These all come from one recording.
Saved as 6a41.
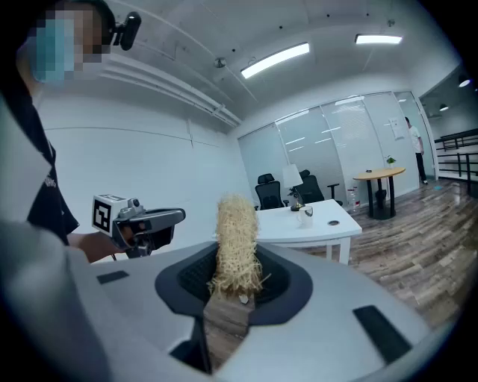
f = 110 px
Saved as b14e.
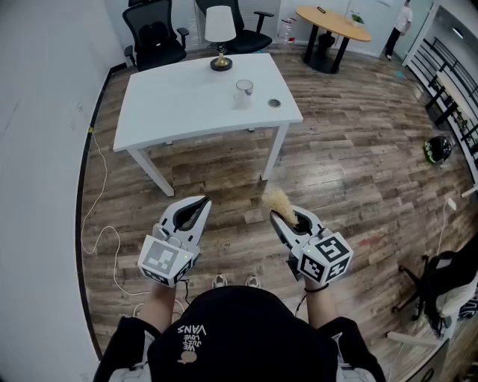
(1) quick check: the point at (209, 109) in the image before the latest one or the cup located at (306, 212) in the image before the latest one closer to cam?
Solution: cup located at (306, 212) in the image before the latest one
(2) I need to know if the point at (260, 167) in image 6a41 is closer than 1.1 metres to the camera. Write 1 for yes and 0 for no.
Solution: 0
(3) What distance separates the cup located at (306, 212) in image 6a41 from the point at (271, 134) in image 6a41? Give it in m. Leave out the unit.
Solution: 2.48
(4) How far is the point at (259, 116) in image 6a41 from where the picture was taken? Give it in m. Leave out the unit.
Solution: 2.61
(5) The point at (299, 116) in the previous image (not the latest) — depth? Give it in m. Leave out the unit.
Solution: 2.14
